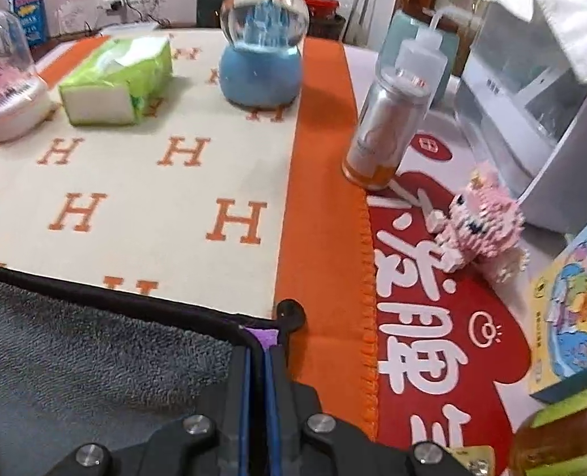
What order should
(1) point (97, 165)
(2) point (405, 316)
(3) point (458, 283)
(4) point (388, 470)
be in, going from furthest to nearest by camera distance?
(1) point (97, 165) → (3) point (458, 283) → (2) point (405, 316) → (4) point (388, 470)

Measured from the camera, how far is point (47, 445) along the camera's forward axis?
0.451 feet

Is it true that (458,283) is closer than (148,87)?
Yes

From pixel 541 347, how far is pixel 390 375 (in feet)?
0.500

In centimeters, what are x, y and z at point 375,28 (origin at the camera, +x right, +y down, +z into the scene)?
(42.7, -103.7, 145.3)

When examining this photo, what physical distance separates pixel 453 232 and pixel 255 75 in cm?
26.5

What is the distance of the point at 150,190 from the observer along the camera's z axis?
0.295 metres

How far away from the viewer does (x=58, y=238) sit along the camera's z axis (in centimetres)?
25.0

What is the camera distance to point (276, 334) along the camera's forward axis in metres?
0.211

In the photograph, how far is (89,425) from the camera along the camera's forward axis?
14.5cm

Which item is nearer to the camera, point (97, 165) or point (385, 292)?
point (385, 292)

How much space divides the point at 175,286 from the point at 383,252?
171mm

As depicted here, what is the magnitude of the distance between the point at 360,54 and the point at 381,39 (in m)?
1.159

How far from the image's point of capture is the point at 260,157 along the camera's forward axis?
0.339 meters

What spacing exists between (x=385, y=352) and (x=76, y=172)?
0.331m

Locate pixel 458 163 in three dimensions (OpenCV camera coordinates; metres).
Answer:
(0.210, -0.096, 0.397)

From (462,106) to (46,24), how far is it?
2.320m

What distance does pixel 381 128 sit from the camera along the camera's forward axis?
0.285 meters

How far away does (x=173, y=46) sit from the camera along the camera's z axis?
0.509 metres

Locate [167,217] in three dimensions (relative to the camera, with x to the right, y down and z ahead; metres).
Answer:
(-0.106, -0.019, 0.279)

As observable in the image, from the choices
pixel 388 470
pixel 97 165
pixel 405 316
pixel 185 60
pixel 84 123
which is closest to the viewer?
pixel 388 470

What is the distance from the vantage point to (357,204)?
319 millimetres

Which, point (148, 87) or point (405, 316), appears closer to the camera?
point (405, 316)
